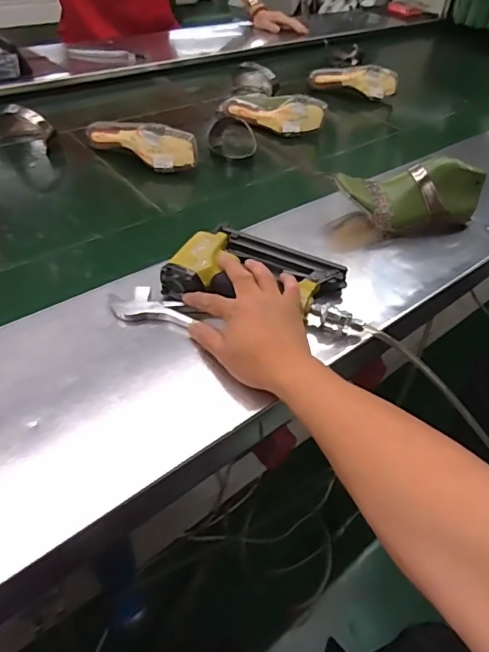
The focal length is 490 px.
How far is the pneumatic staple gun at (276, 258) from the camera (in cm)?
58.6
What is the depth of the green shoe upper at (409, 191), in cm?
71.7
